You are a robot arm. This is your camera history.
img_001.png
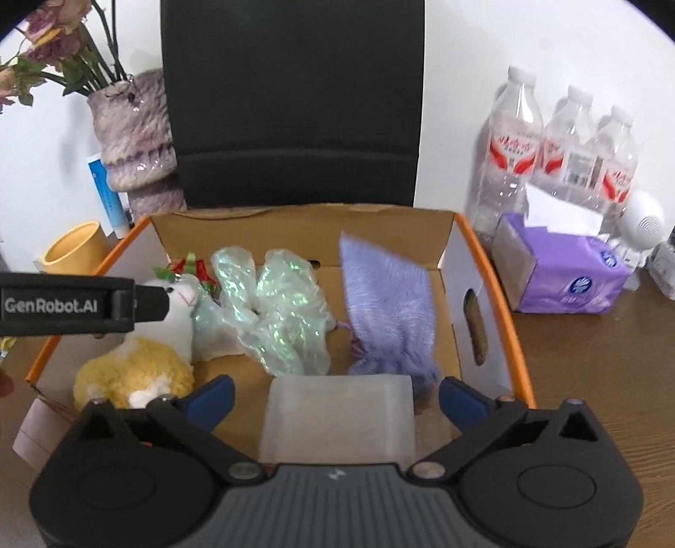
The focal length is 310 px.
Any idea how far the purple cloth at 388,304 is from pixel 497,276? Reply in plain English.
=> 0.148 meters or so.
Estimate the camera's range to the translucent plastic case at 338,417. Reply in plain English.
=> I'd say 0.159 meters.
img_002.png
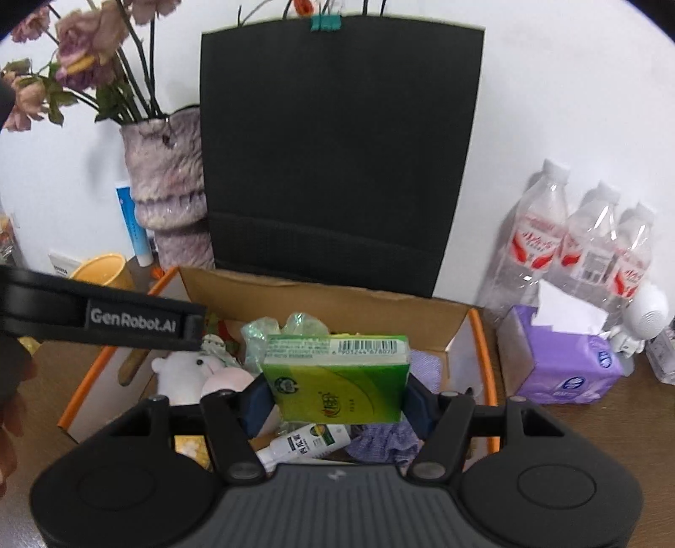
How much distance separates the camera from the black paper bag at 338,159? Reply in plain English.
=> The black paper bag at 338,159 sits about 0.241 meters away.
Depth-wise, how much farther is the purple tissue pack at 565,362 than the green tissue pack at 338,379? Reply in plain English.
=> Estimated 0.124 meters.
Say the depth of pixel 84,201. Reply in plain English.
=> It's 0.552 meters away.
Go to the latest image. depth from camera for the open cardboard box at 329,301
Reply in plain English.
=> It's roughly 0.315 meters from the lens.
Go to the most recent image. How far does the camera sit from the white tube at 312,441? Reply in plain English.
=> Somewhere near 0.223 meters.
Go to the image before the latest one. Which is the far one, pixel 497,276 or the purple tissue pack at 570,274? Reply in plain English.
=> Pixel 497,276 is more distant.
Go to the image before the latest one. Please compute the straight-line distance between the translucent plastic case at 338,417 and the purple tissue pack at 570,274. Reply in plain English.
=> It's about 0.241 meters.
